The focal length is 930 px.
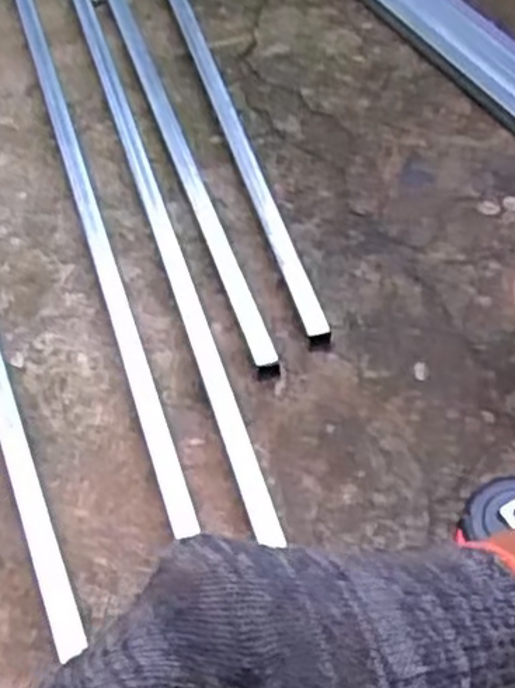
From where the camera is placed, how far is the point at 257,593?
8.91 inches

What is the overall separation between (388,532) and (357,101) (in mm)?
516

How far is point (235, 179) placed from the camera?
925 millimetres

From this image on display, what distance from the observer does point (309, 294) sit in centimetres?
80.3

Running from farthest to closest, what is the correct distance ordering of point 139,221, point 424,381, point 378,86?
1. point 378,86
2. point 139,221
3. point 424,381

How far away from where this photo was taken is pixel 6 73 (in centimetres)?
104.3

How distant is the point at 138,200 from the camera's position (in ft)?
2.988

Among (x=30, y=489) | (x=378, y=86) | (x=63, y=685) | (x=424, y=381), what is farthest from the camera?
(x=378, y=86)

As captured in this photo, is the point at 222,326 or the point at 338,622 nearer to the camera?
the point at 338,622

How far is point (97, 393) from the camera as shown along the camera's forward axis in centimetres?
76.7

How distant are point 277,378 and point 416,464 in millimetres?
134

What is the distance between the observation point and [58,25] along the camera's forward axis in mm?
1090

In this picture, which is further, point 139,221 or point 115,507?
point 139,221

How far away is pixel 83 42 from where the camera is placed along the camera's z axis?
107.3cm

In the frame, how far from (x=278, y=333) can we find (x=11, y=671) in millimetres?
339

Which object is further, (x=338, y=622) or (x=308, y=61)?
(x=308, y=61)

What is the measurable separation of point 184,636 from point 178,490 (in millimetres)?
484

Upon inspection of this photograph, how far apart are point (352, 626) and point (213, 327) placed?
0.578 metres

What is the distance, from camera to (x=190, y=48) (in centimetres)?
106.1

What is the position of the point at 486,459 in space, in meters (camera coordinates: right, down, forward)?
(0.177, 0.090, 0.715)

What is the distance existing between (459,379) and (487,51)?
1.441 feet

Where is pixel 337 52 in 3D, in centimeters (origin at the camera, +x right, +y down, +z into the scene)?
(9.0, -32.5, 106.1)

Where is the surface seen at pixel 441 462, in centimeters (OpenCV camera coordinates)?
(14.2, 9.2, 71.4)
